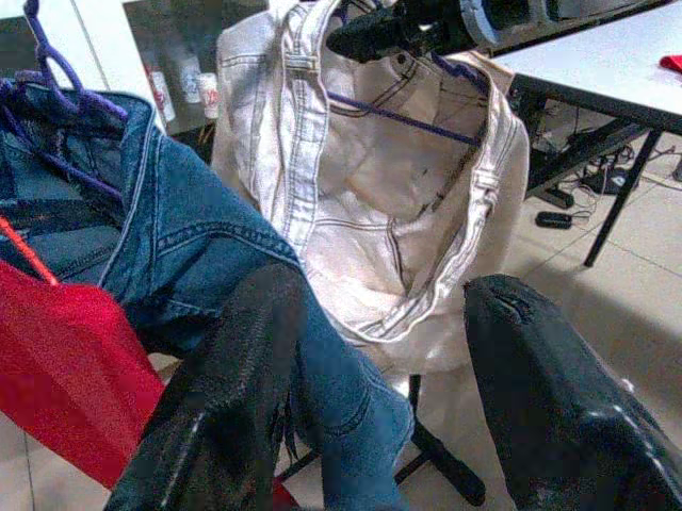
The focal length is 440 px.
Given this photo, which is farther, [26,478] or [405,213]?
[26,478]

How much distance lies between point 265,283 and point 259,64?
366 mm

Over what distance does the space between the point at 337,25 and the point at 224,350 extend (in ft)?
1.207

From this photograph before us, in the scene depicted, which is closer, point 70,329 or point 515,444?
point 515,444

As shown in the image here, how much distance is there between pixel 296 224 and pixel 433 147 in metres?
0.163

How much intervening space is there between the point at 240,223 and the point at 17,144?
22.9cm

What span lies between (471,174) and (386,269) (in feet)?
0.518

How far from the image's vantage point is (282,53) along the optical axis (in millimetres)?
372

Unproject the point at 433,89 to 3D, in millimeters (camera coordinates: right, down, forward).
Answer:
(84, -159, 408)

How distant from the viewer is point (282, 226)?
411mm

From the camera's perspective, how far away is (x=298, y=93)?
377 mm

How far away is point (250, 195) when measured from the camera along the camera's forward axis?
1.401 ft

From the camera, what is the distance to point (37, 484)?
2.794 feet

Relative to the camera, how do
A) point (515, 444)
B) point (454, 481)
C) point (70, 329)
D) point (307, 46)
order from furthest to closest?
1. point (454, 481)
2. point (307, 46)
3. point (70, 329)
4. point (515, 444)

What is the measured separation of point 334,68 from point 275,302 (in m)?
0.389

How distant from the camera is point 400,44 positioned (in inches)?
12.14

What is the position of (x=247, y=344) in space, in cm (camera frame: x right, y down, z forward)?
(-1.6, 1.4, 6.9)

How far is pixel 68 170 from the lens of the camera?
318mm

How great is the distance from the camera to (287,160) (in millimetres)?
397

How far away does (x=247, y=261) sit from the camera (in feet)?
0.785

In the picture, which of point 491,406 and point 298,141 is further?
point 298,141

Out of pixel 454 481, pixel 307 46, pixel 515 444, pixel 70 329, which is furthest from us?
pixel 454 481

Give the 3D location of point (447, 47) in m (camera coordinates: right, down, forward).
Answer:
(0.072, -0.148, 0.300)
